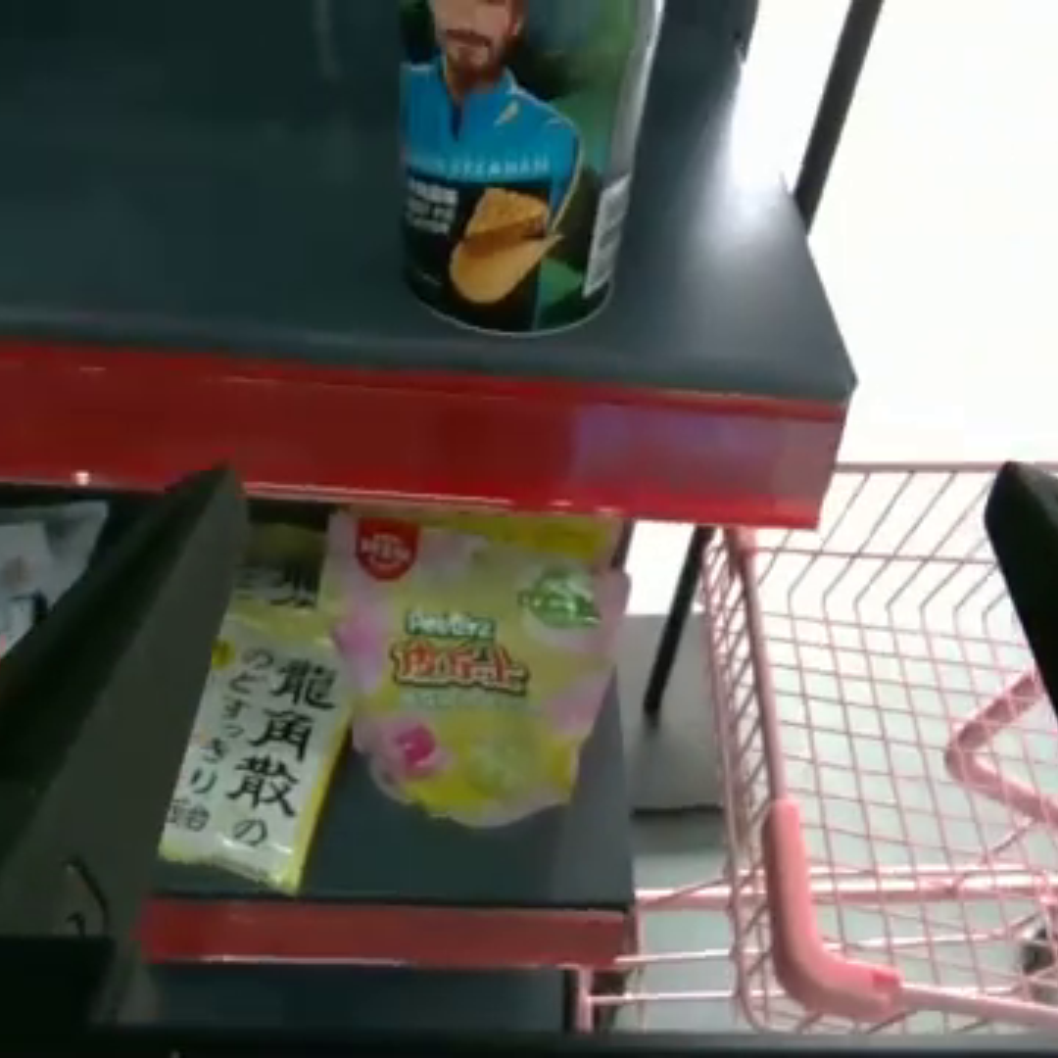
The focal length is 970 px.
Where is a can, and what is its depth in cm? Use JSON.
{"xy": [524, 74], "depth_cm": 22.9}
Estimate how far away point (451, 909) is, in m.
0.589
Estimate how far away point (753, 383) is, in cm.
28.0
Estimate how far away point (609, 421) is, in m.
0.279
